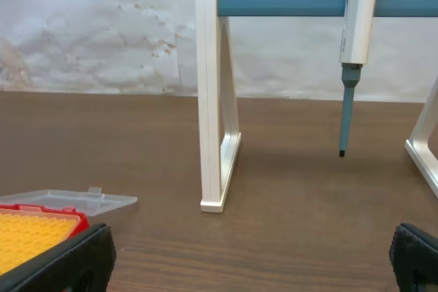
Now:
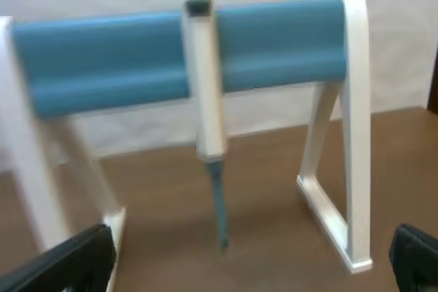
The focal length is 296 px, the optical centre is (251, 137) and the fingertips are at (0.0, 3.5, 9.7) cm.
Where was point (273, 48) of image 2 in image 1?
out of view
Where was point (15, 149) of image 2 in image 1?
[199, 36]
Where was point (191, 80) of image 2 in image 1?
out of view
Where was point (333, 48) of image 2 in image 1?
out of view
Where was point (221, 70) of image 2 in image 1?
out of view
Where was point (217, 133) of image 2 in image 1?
[364, 43]
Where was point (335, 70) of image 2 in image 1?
out of view
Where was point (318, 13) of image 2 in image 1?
out of view
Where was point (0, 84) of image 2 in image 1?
out of view
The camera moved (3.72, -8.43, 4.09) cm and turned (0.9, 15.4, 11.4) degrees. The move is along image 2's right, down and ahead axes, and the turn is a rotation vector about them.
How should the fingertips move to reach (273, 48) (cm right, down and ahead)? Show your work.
Match in image 1: out of view, so can't triangulate
Depth by eye ≈ 25.3 cm
Right of the camera = (x - centre x) · depth / focal length = (273 - 251) · 25.3 / 296 = 1.9 cm
Down from the camera = (y - centre y) · depth / focal length = (48 - 137) · 25.3 / 296 = -7.6 cm
Offset = (right, down, depth) - fingertips = (1.9, -7.6, 25.3) - (0.0, 3.5, 9.7) = (1.9, -11.1, 15.6) cm
Is that point where the fingertips would close? no
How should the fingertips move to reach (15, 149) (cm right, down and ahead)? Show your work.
Match in image 1: (199, 36)
Lens distortion: small
Without the rotation = (199, 36) rotated by (-0.9, -15.4, -11.4) degrees = (90, 53)
Shift in y = 53 - 149 = -96 px
Pixels from centre = 53 - 137 = -84 px
Depth = (focal length · move down - pixels from centre · move ahead) / shift = (296 · (-8.43) - (-84) · 4.09) / (-96) = (-2495.28 - (-343.56)) / (-96) = -2151.72 / (-96) = 22.4 cm
Right of the camera ≈ -18.1 cm
Down from the camera ≈ 0.9 cm
Offset = (right, down, depth) - fingertips = (-18.1, 0.9, 22.4) - (0.0, 3.5, 9.7) = (-18.1, -2.6, 12.7) cm
Is that point where the fingertips would close? no
